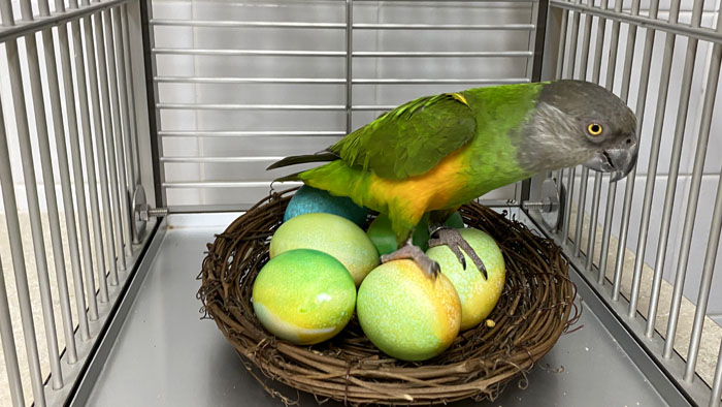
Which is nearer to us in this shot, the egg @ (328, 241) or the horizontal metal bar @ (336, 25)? The egg
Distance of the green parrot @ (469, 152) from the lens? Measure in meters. 0.548 m
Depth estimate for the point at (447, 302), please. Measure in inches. 19.9 in
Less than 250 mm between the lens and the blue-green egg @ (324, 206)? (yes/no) No
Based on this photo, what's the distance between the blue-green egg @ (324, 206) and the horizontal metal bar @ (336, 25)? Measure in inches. 5.6 in
